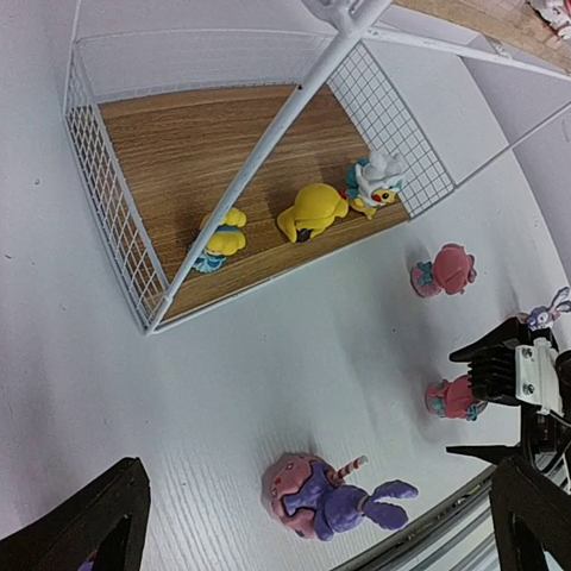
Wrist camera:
Which object has less sideways clearance from the picture's left border, the small yellowish toy at <228, 240> or the small yellow toy at <318, 205>?
a) the small yellowish toy
b) the small yellow toy
a
Which way, left or right in the image, would the small yellowish toy at <228, 240> be shoved if the small yellow toy at <318, 205> were pushed straight into it?
a) left
b) right
a
